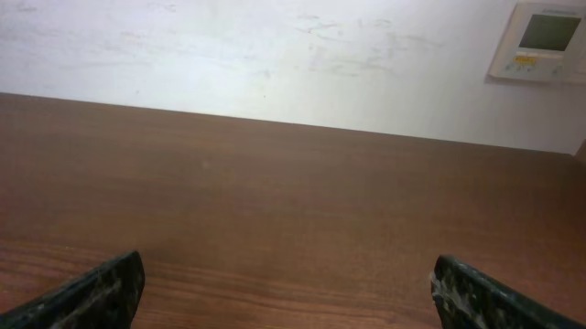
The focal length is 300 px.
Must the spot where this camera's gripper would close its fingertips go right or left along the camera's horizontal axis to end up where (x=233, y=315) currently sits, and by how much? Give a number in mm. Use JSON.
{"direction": "left", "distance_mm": 49}

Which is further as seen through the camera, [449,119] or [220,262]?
[449,119]

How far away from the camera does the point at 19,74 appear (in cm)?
61.1

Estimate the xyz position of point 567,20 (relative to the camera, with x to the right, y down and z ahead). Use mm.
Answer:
(462, -238, 494)

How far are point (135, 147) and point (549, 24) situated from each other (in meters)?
0.721

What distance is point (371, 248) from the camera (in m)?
0.338

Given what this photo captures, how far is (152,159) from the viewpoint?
1.506 feet

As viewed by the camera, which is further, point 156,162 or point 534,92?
point 534,92

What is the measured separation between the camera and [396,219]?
38.7cm

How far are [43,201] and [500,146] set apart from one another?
31.23 inches

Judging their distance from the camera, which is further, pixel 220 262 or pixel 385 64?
pixel 385 64

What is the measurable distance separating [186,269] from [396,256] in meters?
0.225

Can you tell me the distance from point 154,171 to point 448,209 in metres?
0.424

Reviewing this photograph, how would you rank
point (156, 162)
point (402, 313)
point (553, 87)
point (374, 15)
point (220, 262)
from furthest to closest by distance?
point (553, 87), point (374, 15), point (156, 162), point (220, 262), point (402, 313)

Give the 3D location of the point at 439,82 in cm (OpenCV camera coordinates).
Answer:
(28.5, -15.4, 56.5)

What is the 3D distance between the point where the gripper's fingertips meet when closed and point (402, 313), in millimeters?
228

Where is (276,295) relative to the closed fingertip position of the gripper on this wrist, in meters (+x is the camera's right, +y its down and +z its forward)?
(-0.013, 0.088, 0.180)

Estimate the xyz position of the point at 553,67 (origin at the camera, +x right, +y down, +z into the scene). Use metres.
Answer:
(0.473, -0.173, 0.530)

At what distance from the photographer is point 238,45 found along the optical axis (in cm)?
55.5

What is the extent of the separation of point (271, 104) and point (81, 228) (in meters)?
0.394

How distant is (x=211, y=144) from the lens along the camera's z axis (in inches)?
20.37

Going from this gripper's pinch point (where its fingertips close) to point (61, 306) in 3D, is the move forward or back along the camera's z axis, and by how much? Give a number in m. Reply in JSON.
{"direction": "back", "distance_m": 0.033}

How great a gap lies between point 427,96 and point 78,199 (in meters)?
0.599

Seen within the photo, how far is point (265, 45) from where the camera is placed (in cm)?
55.2

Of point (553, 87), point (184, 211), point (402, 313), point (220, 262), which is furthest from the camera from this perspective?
point (553, 87)

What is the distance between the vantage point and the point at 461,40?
52.6 cm

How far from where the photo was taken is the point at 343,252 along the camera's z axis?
1.079ft
